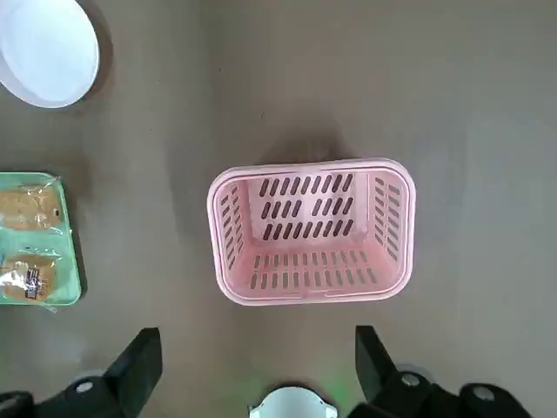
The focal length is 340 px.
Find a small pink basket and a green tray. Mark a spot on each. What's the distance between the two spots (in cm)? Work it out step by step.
Small pink basket: pixel (305, 232), depth ~ 61.4 cm
Green tray: pixel (66, 292), depth ~ 66.7 cm
Gap across the image ~ 48.7 cm
Depth gap = 66.7 - 61.4 = 5.3 cm
Total distance = sqrt(gap across the image**2 + depth gap**2) = sqrt(48.7**2 + 5.3**2) = 49.0 cm
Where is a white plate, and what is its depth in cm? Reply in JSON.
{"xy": [49, 43], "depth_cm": 53.8}
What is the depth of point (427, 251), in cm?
61.2
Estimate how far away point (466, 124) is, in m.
0.55
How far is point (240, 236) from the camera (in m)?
0.57
